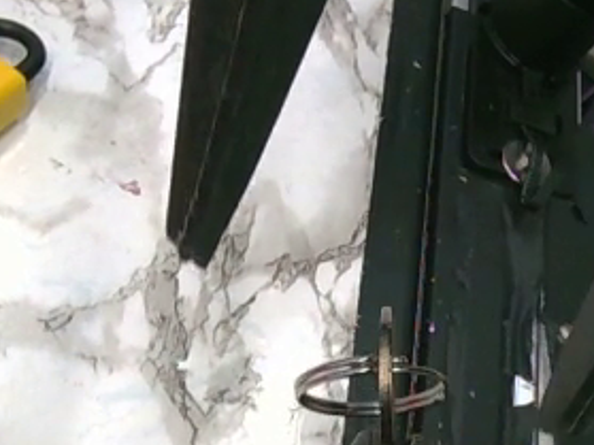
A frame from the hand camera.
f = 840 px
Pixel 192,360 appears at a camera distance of 35 centimetres.
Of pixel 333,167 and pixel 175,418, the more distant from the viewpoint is pixel 333,167.
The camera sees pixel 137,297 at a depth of 36 centimetres.
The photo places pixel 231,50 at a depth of 10 centimetres.
